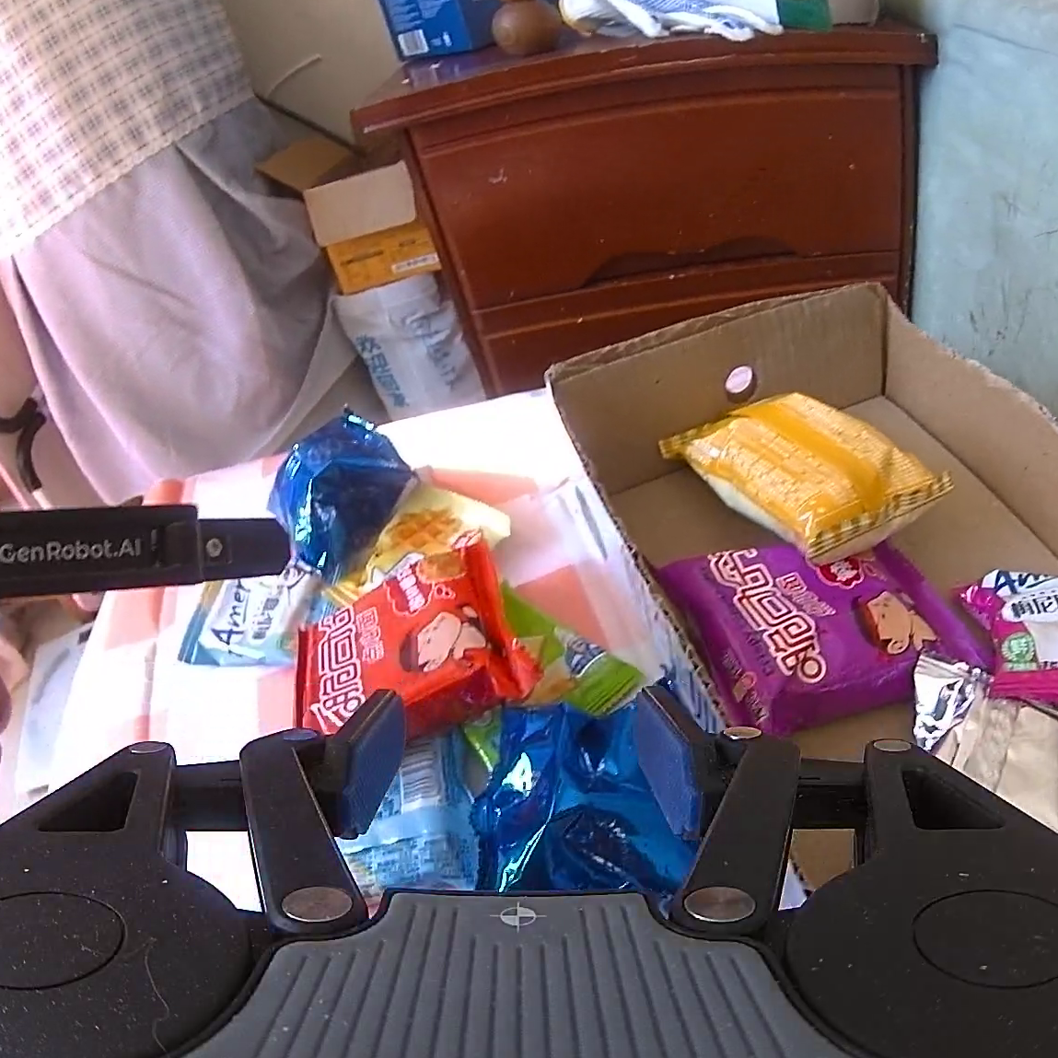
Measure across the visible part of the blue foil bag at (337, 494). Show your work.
Real size ≈ 6.4 cm
Opposite edges: (286, 457), (382, 528)
Apparent size = √((382 − 286)² + (528 − 457)²) = 119 px
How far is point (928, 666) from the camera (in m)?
0.21
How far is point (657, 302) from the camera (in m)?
0.60
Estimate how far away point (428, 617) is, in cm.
26.1
